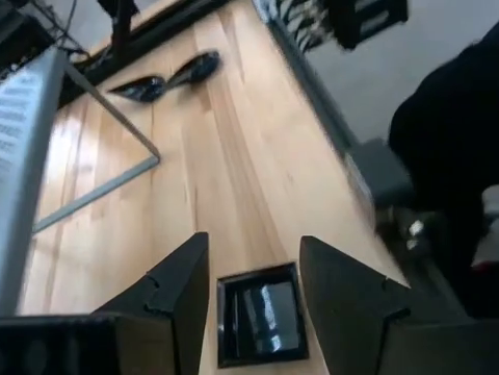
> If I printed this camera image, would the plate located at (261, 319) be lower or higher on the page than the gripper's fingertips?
The plate located at (261, 319) is lower in the camera image.
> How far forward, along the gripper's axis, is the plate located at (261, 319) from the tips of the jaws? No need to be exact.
0.09 meters from the fingertips.
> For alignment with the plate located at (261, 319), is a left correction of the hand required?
No.
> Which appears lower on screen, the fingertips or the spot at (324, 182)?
In the image, the fingertips appear lower than the spot at (324, 182).
